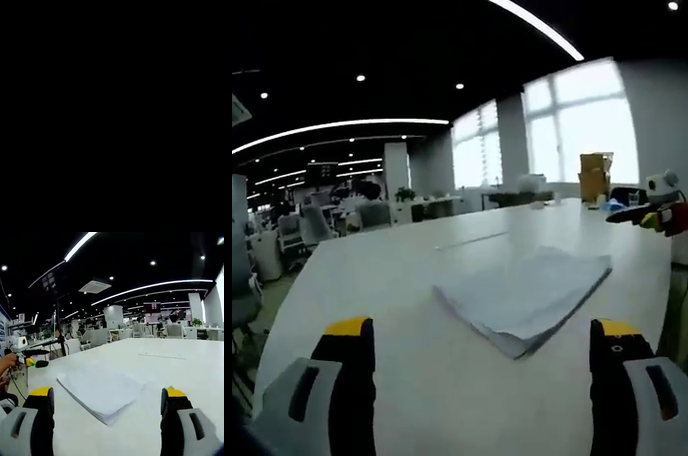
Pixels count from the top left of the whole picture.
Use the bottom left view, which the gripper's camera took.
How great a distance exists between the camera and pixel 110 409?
0.18 meters

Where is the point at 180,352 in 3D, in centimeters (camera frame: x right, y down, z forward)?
(41.0, 4.7, 47.9)

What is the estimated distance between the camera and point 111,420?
0.15 metres

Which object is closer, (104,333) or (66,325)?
(104,333)

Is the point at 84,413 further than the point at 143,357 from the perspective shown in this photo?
No

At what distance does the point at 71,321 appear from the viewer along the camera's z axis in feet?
16.68

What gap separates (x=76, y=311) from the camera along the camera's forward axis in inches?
198.20

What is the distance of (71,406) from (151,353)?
493 mm

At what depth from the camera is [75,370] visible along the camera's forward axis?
417mm

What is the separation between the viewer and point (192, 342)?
64.4 centimetres

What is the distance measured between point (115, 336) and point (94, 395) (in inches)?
140.95

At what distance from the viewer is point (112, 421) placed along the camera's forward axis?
0.15m

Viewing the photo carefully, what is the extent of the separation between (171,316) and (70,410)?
2.57m

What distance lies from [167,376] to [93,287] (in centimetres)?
373.7

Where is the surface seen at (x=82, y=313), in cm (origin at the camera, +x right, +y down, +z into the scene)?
(-160.9, -170.9, 511.2)

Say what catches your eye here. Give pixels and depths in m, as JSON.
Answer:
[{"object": "single thin sheet", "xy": [161, 355], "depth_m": 0.486}]

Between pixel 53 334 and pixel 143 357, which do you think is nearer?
pixel 143 357

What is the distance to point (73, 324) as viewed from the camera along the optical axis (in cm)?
507.6
